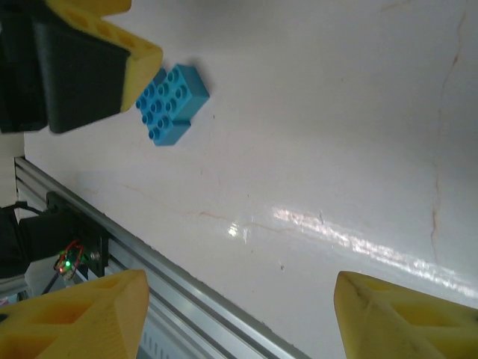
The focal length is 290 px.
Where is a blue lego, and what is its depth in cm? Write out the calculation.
Position in the image: (173, 97)
Opposite edges: (148, 131), (196, 70)
Size in the image = sqrt((196 - 148)^2 + (131 - 70)^2) = 78 px
Physical size ≈ 6.5 cm
Distance from the camera = focal length * physical size / size in the image = 290 * 6.5 / 78 = 24.2 cm
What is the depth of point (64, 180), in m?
0.461
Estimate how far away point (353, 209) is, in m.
0.169
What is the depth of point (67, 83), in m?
0.129
